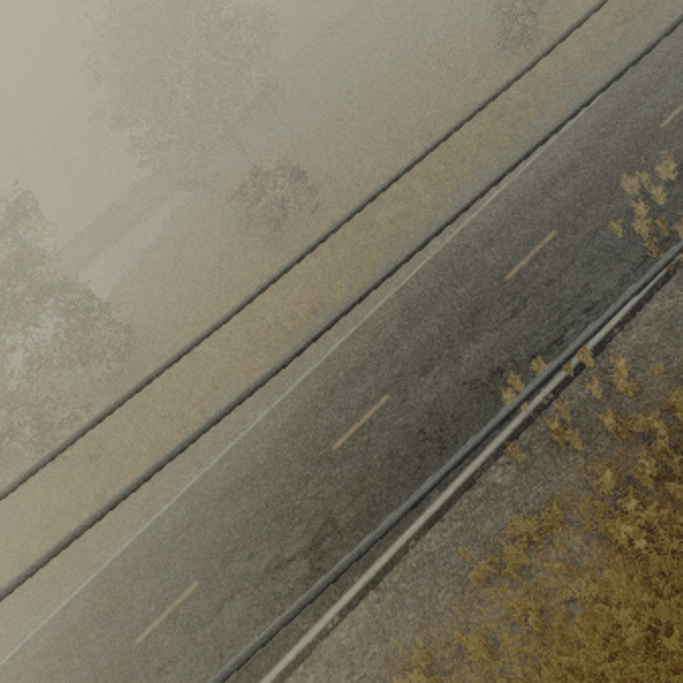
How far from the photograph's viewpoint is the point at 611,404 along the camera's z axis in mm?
16647

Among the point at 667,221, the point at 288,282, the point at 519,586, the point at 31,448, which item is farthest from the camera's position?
the point at 288,282

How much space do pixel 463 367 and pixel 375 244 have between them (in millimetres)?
8577

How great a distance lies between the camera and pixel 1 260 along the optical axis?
74.0 feet

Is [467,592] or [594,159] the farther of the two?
[594,159]

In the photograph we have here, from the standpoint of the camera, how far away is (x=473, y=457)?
56.9ft

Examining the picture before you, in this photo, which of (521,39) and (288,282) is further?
(521,39)

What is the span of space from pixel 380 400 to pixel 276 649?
22.8ft

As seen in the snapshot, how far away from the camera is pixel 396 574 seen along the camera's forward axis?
54.2 ft

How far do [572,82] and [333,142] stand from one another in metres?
12.9

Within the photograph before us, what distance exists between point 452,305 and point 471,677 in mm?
10237

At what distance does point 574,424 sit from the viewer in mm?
16770

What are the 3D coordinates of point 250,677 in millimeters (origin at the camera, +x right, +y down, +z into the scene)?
(-2267, 7585, 16457)

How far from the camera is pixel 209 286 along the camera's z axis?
3070 cm

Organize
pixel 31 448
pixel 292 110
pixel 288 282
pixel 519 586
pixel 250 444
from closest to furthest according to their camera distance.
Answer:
pixel 519 586
pixel 250 444
pixel 31 448
pixel 288 282
pixel 292 110

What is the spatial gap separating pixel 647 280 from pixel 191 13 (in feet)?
105

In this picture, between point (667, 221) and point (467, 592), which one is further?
point (667, 221)

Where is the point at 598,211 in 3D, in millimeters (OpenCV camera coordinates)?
(7713, -4127, 20592)

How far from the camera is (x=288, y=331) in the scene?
25.3 m

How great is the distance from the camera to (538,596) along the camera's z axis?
14740 millimetres
